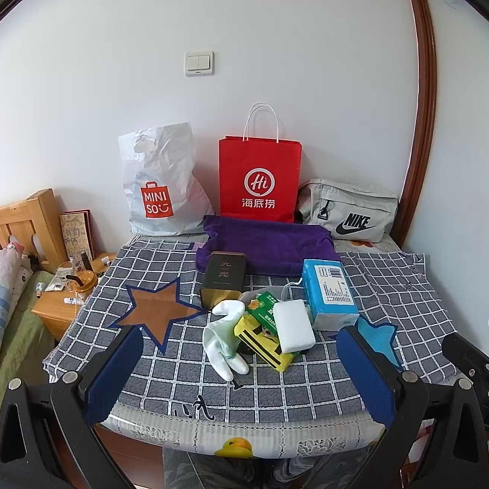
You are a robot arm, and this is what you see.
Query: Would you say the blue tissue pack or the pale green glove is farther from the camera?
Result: The blue tissue pack
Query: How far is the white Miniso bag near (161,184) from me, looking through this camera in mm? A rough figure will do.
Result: Roughly 542 millimeters
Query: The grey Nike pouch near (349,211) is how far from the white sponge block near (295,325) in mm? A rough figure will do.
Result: Roughly 473 millimeters
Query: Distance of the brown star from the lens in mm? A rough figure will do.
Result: Roughly 449 millimeters
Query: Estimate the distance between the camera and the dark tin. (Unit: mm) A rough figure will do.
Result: Roughly 447 millimeters
